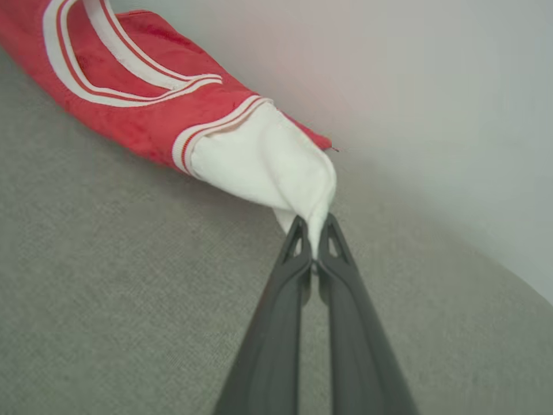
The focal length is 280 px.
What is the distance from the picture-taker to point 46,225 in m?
0.215

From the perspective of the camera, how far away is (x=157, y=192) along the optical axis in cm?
24.8

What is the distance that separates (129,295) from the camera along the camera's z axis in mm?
202

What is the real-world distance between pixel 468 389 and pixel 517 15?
14.75 inches

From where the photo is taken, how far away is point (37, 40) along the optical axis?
0.809ft

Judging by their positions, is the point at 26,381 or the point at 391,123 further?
the point at 391,123

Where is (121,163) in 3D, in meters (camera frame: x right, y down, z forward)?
(-0.131, -0.038, 0.254)

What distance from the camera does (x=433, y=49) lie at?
309mm

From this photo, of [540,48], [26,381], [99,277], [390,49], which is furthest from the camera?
[390,49]

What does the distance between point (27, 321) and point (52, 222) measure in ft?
0.228

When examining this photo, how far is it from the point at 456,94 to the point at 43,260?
43.6 centimetres

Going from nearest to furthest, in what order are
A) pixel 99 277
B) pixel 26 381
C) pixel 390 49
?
pixel 26 381
pixel 99 277
pixel 390 49

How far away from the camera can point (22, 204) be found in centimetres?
21.8

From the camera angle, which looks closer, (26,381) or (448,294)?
(26,381)

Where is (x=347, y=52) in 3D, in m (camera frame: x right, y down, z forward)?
(0.096, -0.211, 0.367)

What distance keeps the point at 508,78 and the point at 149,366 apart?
1.421 ft

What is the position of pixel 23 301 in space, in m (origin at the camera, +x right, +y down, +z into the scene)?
(-0.155, 0.058, 0.185)

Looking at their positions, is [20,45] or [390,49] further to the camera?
[390,49]

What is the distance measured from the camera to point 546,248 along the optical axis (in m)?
0.359

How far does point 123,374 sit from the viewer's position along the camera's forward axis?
176 mm

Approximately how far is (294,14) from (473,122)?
0.281m

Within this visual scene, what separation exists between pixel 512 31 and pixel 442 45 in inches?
2.77

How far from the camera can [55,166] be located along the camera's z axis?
23.9 centimetres
